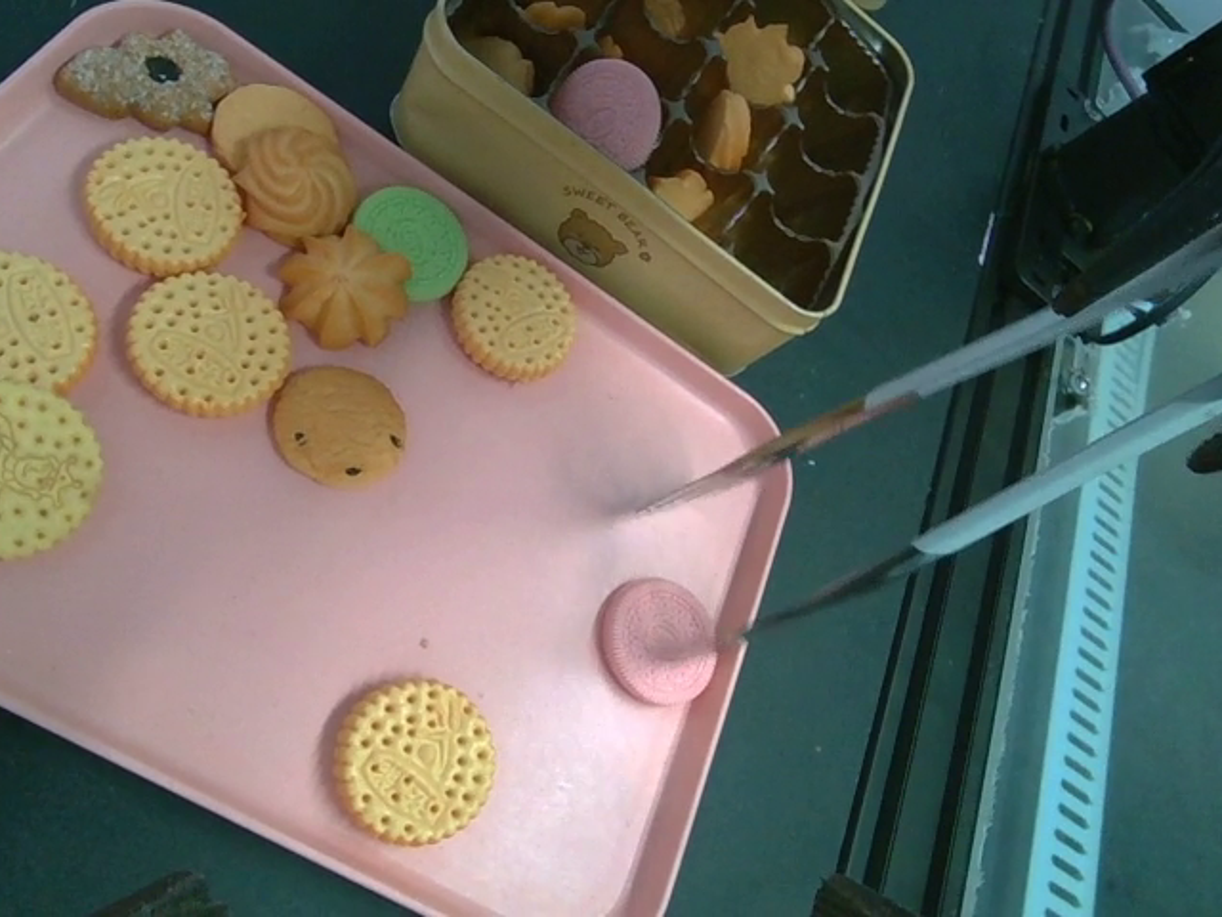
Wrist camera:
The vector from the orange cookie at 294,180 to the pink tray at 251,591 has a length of 135mm.
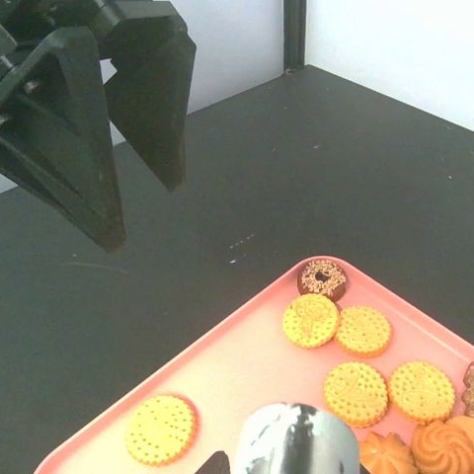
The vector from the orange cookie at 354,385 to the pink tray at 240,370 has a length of 88mm.
